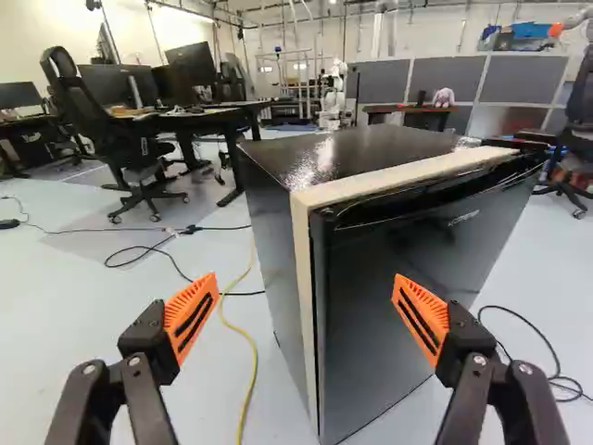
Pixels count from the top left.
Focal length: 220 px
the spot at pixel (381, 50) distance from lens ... 3.25 metres.
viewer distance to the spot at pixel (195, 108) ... 1.71 metres.
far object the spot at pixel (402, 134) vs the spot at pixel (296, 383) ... The spot at pixel (296, 383).
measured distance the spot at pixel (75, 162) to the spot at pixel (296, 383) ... 5.18 metres.
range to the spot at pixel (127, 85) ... 1.87 metres.
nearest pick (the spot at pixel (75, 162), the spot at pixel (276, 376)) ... The spot at pixel (276, 376).
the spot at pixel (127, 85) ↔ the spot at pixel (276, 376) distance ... 2.54 metres.
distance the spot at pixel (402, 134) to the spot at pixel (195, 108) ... 1.77 metres.
